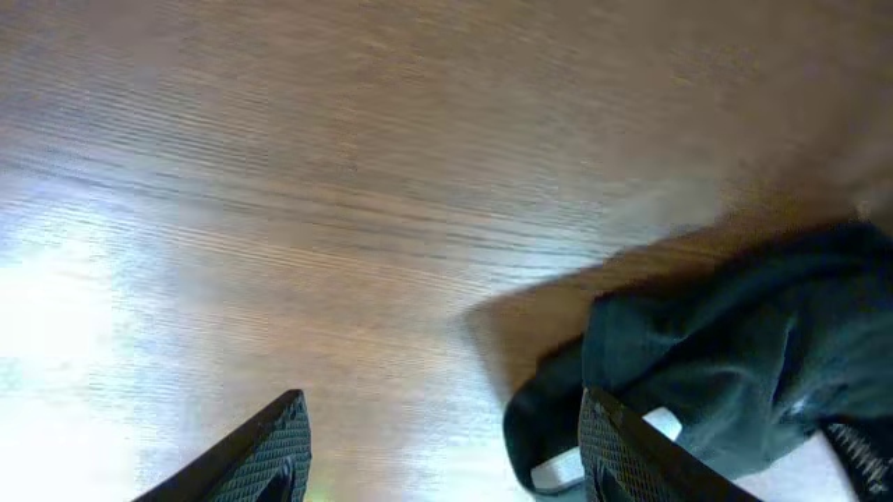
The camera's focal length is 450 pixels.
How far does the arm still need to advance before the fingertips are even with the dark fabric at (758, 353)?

11.9 cm from the fingertips.

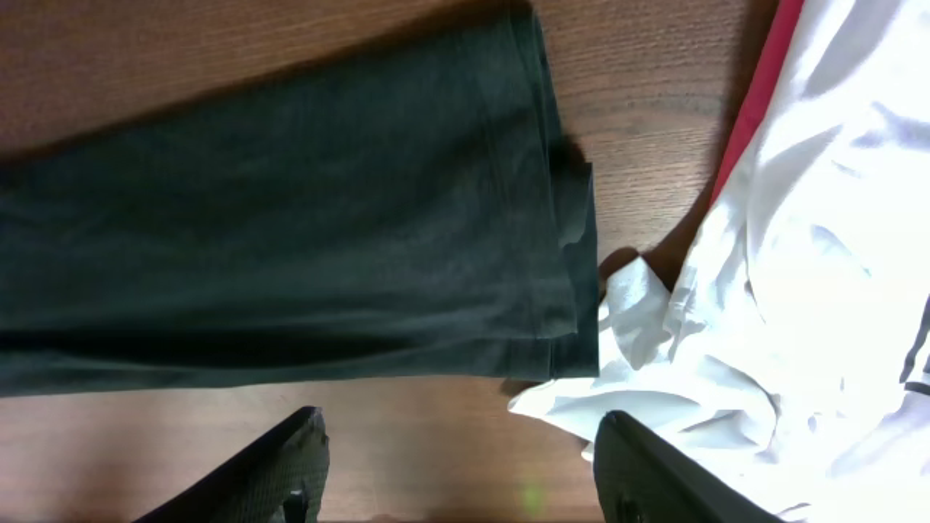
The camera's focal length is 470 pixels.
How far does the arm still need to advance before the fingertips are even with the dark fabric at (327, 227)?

16.3 cm from the fingertips.

